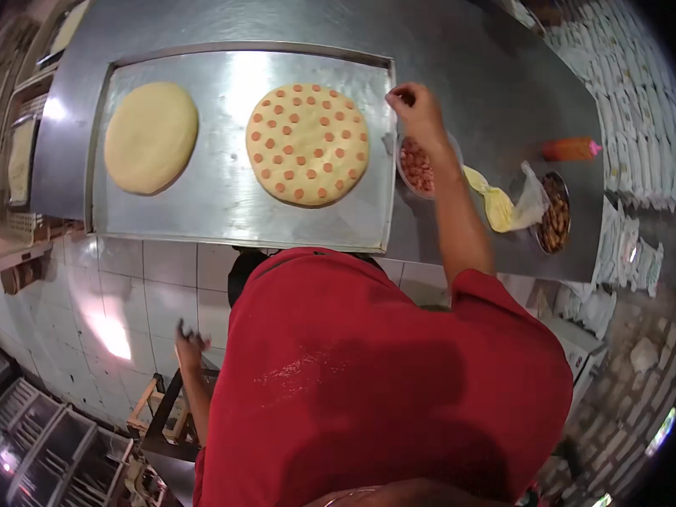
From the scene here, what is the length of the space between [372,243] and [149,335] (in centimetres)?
163.5

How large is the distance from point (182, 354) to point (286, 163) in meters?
0.50

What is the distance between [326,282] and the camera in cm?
33.3

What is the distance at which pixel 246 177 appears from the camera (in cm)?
48.0

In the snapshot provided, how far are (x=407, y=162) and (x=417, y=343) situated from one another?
0.43m

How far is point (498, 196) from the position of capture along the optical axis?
58.0cm

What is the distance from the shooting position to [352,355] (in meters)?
0.21

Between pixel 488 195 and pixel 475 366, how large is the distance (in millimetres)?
550

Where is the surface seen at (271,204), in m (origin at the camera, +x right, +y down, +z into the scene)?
(-0.131, -0.097, 0.498)

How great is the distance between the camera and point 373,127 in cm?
51.1

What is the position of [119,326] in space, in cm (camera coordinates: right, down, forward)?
(-148.8, 52.6, 126.8)

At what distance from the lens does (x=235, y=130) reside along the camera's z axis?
46.1 centimetres

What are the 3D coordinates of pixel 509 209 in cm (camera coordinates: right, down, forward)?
(46.5, -11.4, 58.4)

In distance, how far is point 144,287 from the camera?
1.26 meters

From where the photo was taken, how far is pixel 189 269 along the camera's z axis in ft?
4.25

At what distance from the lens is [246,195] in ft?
1.60
